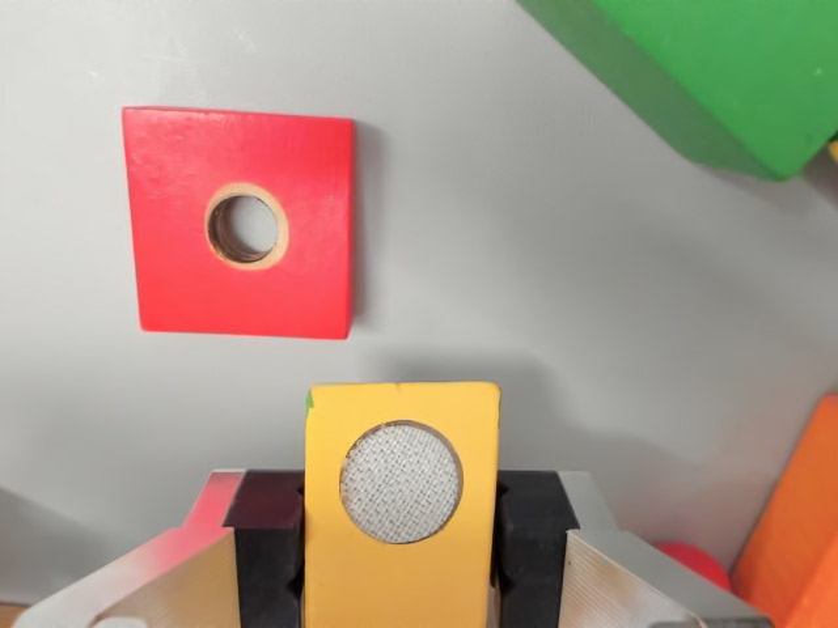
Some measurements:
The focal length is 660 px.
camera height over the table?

0.114 m.

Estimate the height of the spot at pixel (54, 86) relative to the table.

0.000 m.

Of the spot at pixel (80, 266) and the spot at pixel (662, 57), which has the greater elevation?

The spot at pixel (662, 57).

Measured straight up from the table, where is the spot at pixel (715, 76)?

0.033 m.

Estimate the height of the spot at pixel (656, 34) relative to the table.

0.033 m.

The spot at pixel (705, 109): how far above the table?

0.032 m.

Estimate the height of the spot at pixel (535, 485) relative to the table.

0.024 m.

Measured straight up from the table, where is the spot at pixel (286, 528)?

0.036 m.

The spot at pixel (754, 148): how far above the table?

0.032 m.

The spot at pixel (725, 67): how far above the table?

0.033 m.

